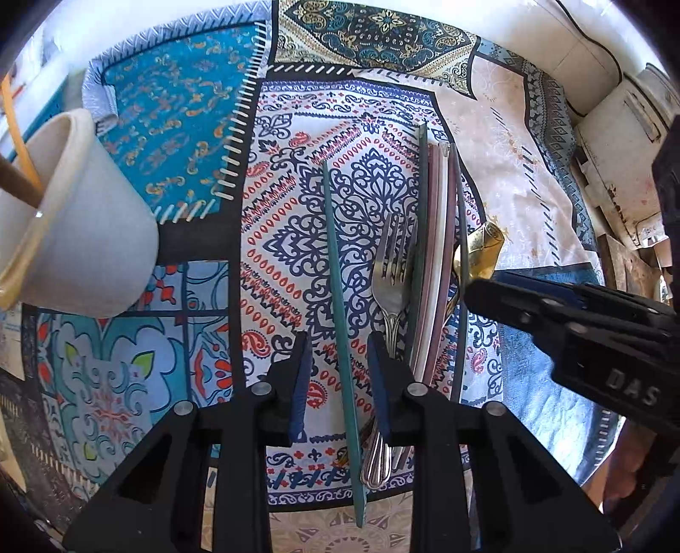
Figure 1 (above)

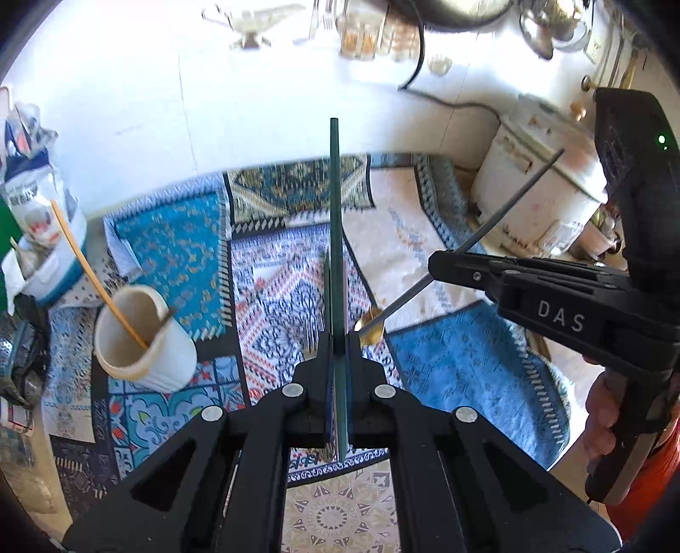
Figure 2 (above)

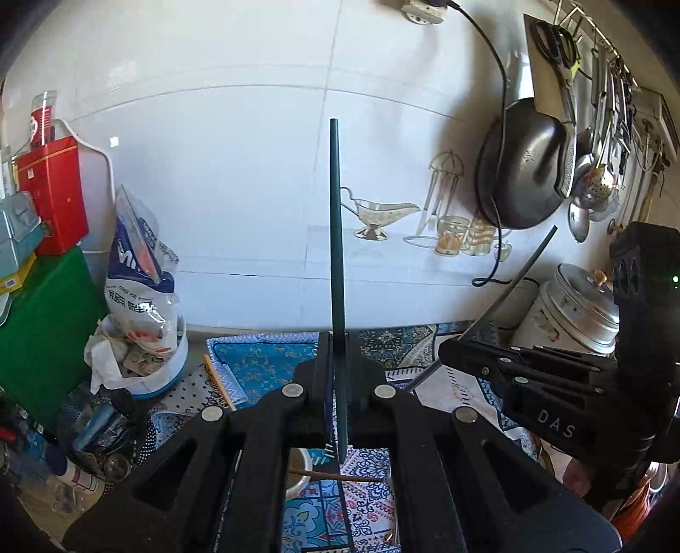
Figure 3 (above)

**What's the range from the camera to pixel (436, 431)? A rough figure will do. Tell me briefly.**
About 6 cm.

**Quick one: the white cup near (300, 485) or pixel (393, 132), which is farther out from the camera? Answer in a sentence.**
Pixel (393, 132), it's more distant.

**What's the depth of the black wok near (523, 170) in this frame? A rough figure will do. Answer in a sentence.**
I'd say 28 cm.

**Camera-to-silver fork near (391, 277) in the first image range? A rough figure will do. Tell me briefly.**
Maybe 15 cm.

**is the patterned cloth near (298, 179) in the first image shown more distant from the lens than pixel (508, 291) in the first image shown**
yes

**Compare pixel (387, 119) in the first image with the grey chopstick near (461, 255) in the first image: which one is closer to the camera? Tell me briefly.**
the grey chopstick near (461, 255) in the first image

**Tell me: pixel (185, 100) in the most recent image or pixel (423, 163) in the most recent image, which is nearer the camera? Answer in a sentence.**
That would be pixel (185, 100) in the most recent image.

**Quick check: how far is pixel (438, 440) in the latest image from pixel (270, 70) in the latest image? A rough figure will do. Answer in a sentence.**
I get 38 cm.

